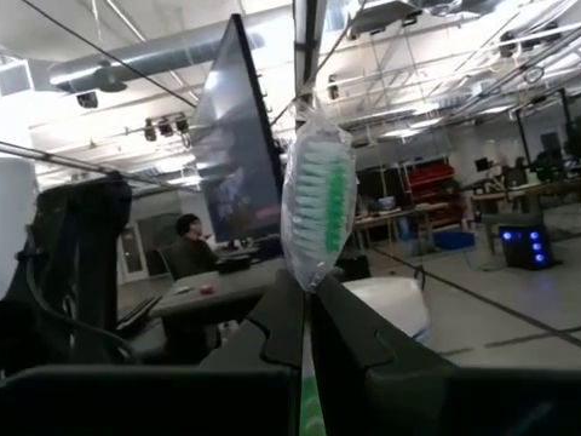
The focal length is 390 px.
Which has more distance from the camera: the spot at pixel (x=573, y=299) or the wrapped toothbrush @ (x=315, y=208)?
the spot at pixel (x=573, y=299)
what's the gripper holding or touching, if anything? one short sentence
It's holding a green and white toothbrush with clear plastic wrap over its head.
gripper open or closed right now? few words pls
Closed on an object
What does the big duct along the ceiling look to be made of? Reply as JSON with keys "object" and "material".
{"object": "ceiling duct", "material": "metal"}
